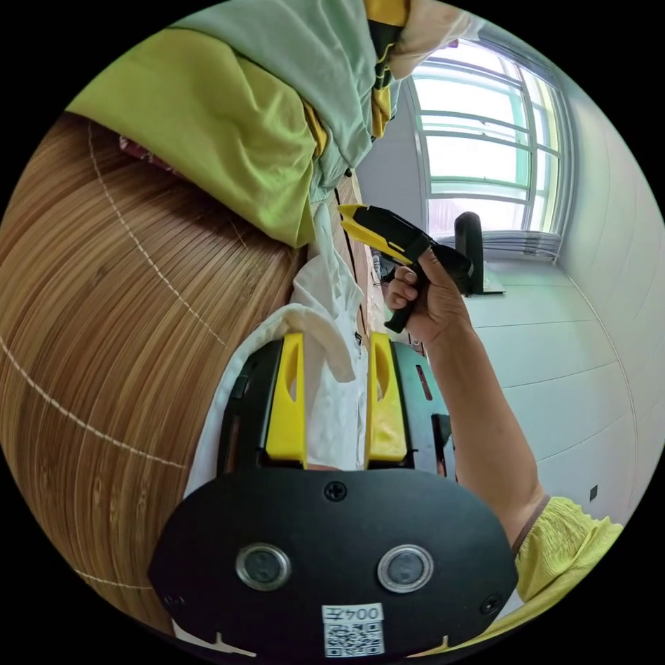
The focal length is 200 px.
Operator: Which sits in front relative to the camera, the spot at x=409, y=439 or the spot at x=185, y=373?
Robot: spot at x=409, y=439
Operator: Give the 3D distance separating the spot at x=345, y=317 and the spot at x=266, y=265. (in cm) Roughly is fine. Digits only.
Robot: 31
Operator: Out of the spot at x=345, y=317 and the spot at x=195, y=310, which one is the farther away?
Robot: spot at x=345, y=317
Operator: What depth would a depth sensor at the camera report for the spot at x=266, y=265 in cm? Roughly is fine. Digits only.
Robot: 18
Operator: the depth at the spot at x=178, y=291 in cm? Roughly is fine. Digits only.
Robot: 9
